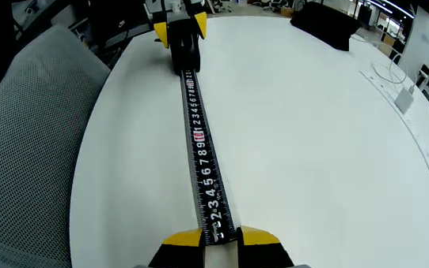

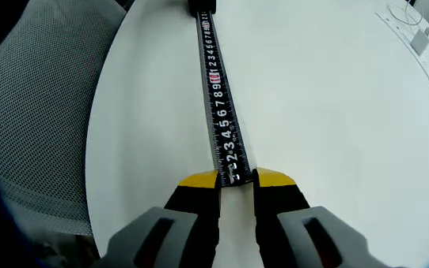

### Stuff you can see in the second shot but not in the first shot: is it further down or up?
down

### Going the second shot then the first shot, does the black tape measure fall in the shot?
yes

